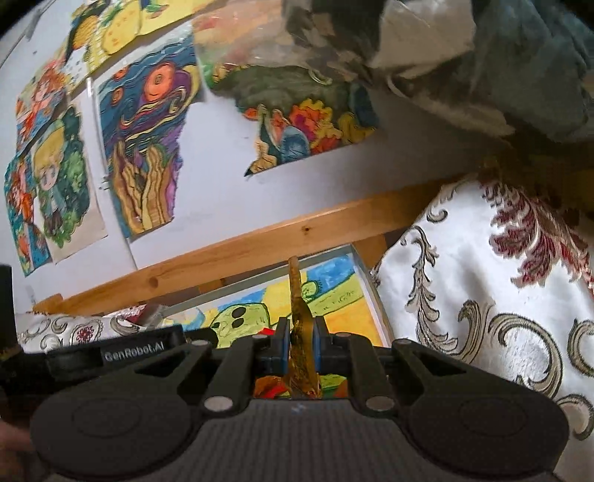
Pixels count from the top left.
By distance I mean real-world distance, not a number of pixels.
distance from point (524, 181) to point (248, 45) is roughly 36.6 cm
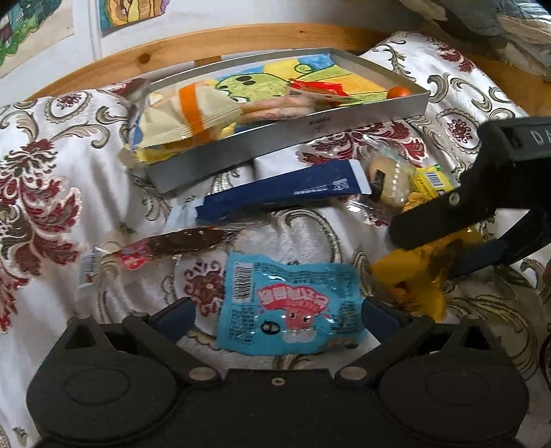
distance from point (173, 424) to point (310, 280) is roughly 13.1 cm
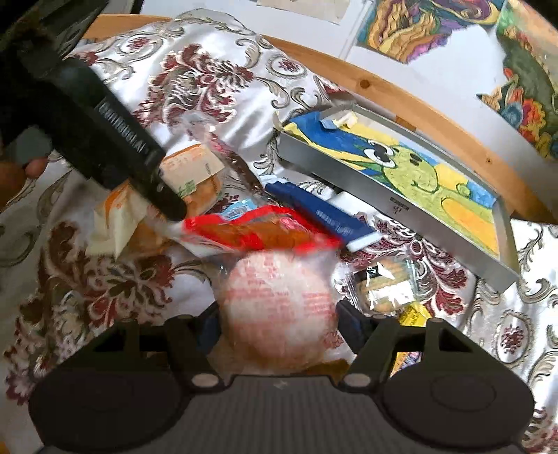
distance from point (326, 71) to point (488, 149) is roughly 35.7 cm
